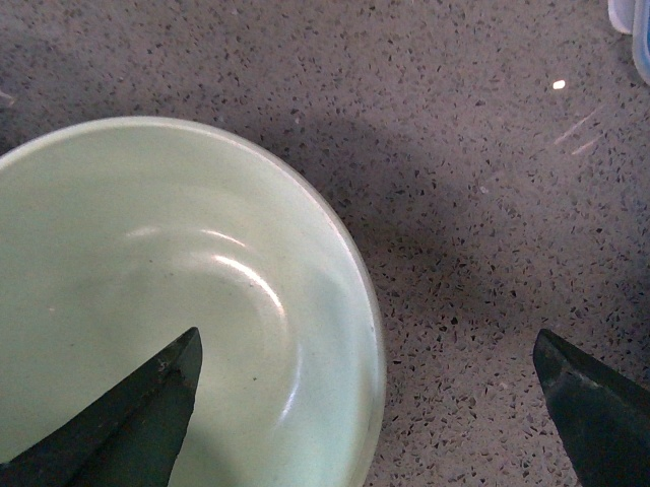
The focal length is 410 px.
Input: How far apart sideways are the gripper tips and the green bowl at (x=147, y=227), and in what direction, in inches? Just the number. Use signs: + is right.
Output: -2.9
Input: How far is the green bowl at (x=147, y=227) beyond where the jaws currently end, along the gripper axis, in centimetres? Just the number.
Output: 5.5
